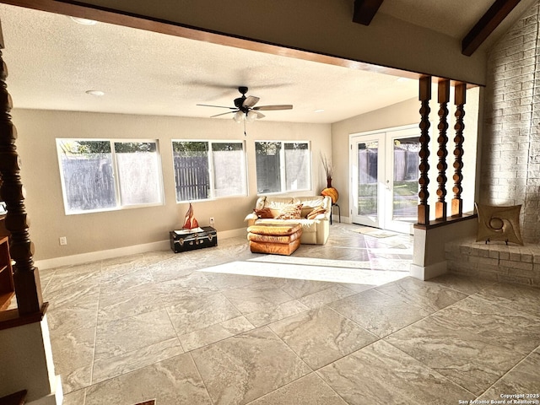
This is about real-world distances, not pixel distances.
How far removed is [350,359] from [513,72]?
3953 millimetres

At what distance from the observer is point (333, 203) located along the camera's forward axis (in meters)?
6.90

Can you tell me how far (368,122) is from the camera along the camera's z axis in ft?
19.6

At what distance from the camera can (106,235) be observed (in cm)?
473

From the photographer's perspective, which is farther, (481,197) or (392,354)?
(481,197)

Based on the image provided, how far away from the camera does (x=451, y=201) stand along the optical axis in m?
3.84

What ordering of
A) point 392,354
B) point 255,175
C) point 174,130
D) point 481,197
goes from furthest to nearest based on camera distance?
1. point 255,175
2. point 174,130
3. point 481,197
4. point 392,354

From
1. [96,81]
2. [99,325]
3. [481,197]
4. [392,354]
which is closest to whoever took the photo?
[392,354]

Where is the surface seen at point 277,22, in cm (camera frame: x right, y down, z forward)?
(5, -135, 207)

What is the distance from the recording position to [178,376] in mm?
1903

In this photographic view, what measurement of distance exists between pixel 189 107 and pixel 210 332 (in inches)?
138

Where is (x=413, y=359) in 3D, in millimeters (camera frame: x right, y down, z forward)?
(1019, 1115, 1966)

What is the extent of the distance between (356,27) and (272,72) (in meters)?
1.09

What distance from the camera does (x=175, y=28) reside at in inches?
69.1

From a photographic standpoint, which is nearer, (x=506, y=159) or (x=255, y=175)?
(x=506, y=159)

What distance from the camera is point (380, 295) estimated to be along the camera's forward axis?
9.73 feet

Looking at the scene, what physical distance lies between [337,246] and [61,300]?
157 inches

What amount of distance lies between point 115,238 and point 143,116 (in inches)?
85.4

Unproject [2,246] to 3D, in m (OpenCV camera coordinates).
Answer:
(-3.11, 0.52, 3.24)

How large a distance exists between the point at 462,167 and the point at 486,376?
9.44 ft

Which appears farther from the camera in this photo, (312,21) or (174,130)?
(174,130)

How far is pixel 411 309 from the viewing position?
8.75 ft

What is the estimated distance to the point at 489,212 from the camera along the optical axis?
3.46 m
